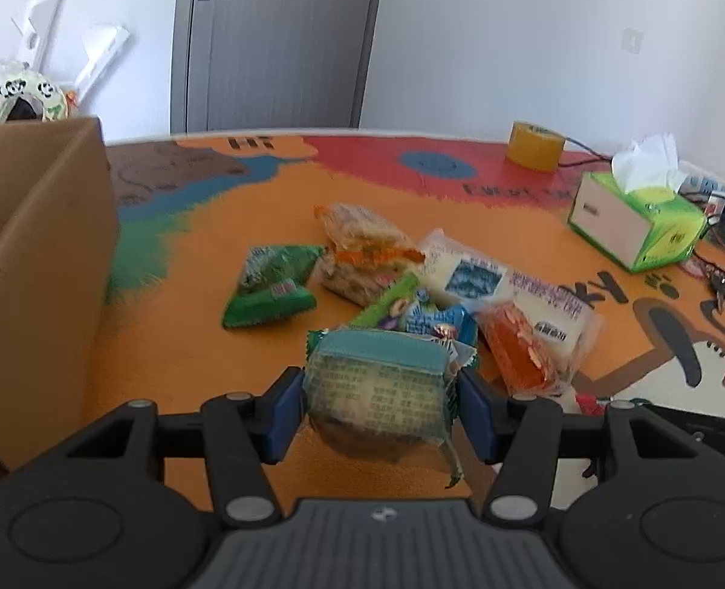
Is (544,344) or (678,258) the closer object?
(544,344)

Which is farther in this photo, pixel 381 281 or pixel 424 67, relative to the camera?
pixel 424 67

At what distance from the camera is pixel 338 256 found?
0.250m

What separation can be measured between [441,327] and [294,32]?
1830 mm

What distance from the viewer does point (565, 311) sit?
0.785ft

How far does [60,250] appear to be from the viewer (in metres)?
0.147

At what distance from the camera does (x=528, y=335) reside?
0.213 meters

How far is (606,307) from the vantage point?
0.305 meters

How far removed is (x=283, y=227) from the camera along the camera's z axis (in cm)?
33.5

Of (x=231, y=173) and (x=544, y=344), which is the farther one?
(x=231, y=173)

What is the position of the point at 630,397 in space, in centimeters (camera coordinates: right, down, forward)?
(15.8, 6.3, 22.9)

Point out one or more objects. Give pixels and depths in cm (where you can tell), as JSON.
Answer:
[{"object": "open cardboard box", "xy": [55, 241], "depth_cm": 14.2}, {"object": "green tissue box", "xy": [638, 223], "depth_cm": 33.5}, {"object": "clear crumbly packet", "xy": [363, 253]}, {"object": "orange table mat", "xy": [194, 350], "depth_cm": 21.9}, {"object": "yellow tape roll", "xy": [536, 144], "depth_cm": 54.9}, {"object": "green packet", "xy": [273, 286], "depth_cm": 23.2}]

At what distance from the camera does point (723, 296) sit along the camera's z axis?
13.76 inches

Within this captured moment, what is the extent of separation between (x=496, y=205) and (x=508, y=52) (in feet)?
2.944

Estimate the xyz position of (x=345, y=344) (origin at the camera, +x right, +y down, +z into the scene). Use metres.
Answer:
(-0.005, 0.016, 0.141)

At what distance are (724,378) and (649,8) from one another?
827mm

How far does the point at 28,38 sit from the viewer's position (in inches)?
43.95

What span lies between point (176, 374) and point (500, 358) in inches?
6.31
